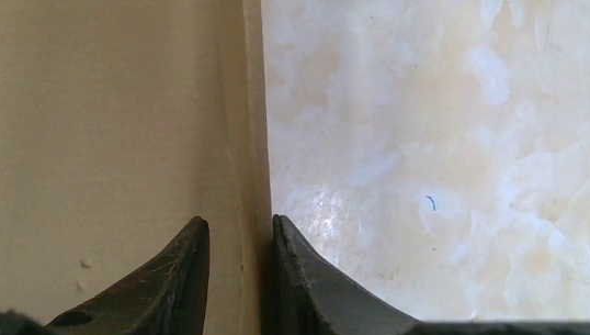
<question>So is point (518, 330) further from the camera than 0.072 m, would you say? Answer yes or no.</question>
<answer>no</answer>
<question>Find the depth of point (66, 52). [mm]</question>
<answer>168 mm</answer>
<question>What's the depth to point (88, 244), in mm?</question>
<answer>171 mm</answer>
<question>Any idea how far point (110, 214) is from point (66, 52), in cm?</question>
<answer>6.3 cm</answer>
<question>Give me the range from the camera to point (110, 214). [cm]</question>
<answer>17.2 cm</answer>
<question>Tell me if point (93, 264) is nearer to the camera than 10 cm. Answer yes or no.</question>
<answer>no</answer>
